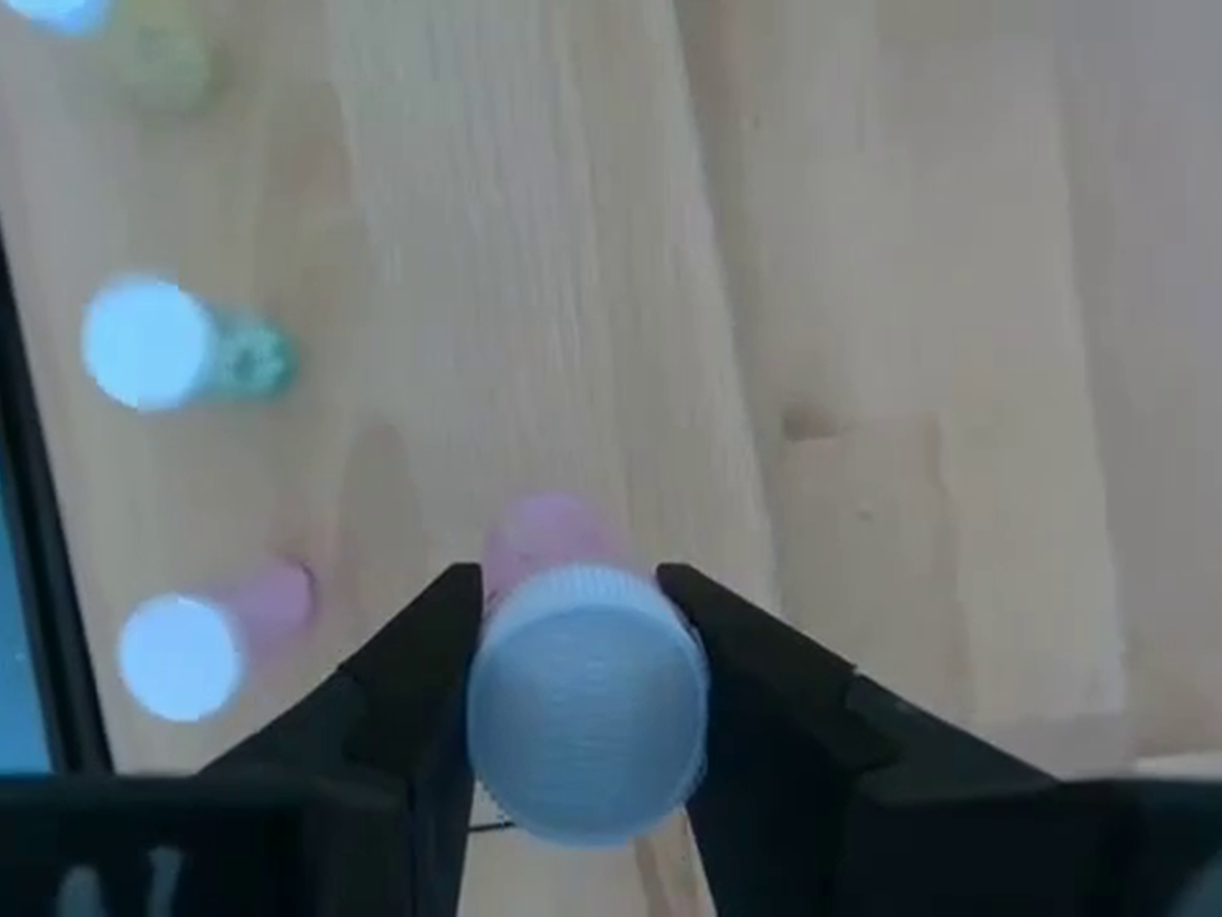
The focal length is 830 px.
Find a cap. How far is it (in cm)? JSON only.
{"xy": [586, 729], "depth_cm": 7.8}
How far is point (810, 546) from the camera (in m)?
0.263
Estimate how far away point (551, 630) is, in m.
0.078
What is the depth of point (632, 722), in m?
0.078
